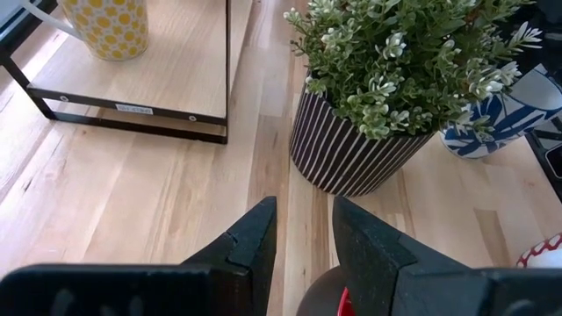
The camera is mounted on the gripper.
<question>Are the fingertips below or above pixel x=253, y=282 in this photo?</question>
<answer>above</answer>
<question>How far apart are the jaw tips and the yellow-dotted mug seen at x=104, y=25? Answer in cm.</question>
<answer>29.8 cm</answer>
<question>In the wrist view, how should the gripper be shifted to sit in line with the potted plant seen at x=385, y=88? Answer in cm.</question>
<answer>5.6 cm to the right, then 3.7 cm up</answer>
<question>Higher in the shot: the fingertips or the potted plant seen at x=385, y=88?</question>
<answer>the potted plant seen at x=385, y=88</answer>
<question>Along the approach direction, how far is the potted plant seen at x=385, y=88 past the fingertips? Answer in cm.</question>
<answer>9.2 cm</answer>
